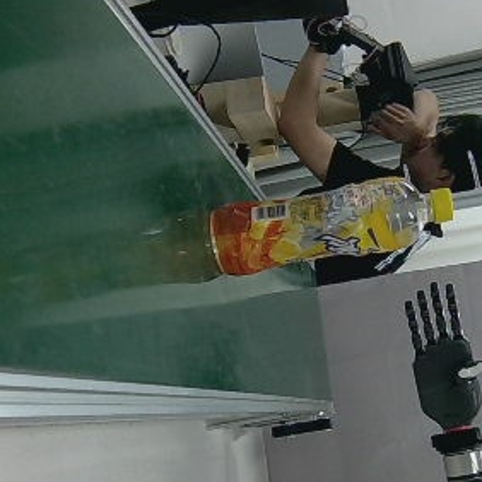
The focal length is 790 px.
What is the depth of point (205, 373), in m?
0.628
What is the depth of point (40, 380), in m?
0.345
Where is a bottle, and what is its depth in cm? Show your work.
Pixel: (301, 233)
Endpoints: (326, 192), (336, 255)
Span in the image = √((336 − 326)² + (255 − 192)²) = 64 px
True span ≈ 6.0 cm
Depth = focal length × true span ÷ span in the image = 790 × 6.0 ÷ 64 = 74.1 cm
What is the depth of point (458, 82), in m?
2.906
